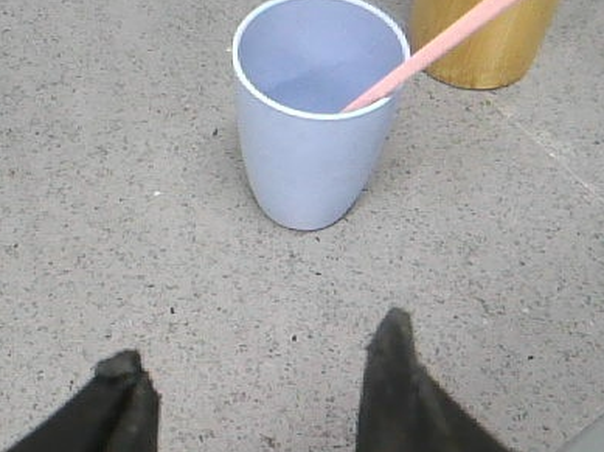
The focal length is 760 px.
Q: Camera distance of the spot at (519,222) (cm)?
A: 42.3 cm
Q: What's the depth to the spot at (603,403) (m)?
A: 0.367 m
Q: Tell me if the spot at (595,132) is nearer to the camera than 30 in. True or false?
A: True
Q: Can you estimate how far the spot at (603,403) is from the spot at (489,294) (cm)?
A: 7.3 cm
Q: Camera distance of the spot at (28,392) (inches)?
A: 13.8 in
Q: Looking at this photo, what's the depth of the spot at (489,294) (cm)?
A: 39.6 cm
